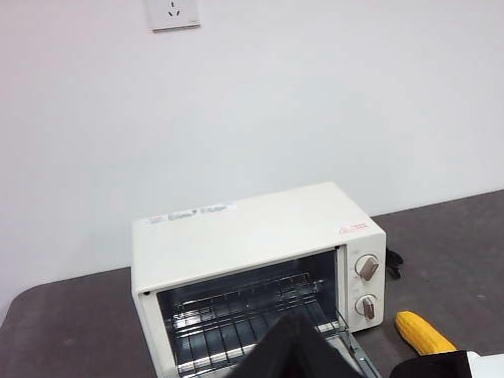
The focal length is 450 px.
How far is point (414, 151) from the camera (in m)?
1.072
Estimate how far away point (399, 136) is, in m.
1.043
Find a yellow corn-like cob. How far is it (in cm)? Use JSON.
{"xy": [421, 336], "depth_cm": 70.5}
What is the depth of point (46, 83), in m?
0.805
